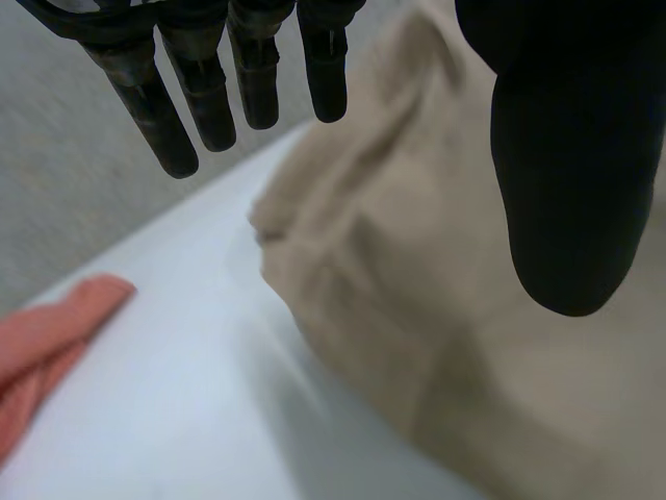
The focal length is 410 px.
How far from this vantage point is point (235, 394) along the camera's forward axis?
0.844 feet

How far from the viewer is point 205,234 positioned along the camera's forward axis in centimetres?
51.3

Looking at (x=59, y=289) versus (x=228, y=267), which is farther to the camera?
(x=59, y=289)

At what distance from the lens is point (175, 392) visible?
11.17 inches

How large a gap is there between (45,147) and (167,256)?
0.980 feet

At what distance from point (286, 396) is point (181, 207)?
0.540 meters

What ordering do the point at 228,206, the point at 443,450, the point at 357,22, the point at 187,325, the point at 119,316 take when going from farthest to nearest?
the point at 357,22
the point at 228,206
the point at 119,316
the point at 187,325
the point at 443,450

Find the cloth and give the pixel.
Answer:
(436, 293)

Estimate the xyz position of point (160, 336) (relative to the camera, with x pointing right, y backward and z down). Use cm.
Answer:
(-15.0, -35.3, 7.2)

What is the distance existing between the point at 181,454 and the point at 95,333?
23.8cm

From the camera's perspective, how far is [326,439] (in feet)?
0.676

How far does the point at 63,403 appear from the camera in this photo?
0.334 m

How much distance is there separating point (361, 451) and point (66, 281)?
0.646 m

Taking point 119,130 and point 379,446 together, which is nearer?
point 379,446

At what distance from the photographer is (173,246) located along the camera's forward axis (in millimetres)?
534

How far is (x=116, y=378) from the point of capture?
13.01 inches

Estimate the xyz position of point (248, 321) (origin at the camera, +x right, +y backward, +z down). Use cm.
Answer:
(-6.6, -31.4, 5.2)

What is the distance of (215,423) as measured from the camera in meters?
0.245
